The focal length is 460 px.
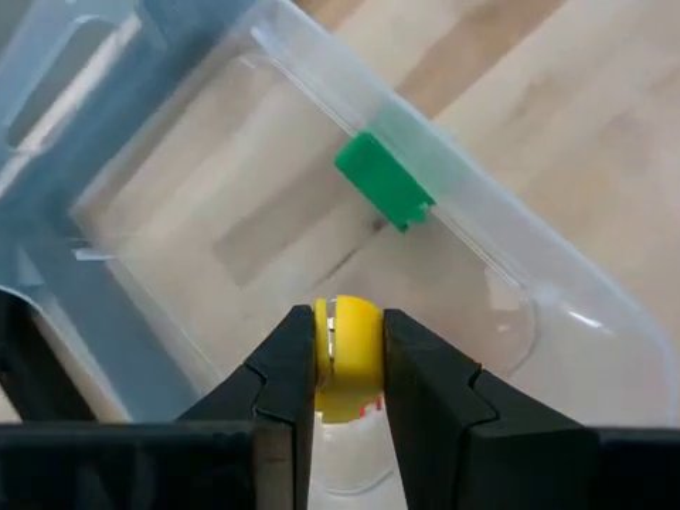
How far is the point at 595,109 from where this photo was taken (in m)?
0.174

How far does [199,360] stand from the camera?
0.690ft

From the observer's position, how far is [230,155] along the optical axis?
205mm

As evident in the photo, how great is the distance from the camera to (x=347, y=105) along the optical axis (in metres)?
0.193

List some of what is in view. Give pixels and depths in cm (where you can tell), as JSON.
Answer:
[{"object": "clear bin", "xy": [133, 142]}, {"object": "small yellow stapler", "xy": [344, 353], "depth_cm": 9.3}, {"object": "green stapler", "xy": [384, 180], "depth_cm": 16.7}]

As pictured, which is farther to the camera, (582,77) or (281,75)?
(281,75)

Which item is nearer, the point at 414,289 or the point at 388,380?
the point at 388,380

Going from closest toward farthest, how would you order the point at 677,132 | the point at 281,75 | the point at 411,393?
1. the point at 411,393
2. the point at 677,132
3. the point at 281,75

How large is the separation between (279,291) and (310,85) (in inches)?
3.53

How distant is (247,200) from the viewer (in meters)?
0.204

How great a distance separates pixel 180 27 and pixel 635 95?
0.585ft

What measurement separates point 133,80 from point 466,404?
7.63 inches

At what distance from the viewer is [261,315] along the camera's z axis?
0.203 meters

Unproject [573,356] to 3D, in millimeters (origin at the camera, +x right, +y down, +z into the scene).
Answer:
(87, 38, 177)

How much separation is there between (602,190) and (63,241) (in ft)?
0.769

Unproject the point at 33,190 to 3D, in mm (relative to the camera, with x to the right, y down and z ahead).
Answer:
(-140, -29, 198)

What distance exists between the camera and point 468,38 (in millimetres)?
183

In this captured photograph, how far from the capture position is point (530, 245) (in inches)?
7.06
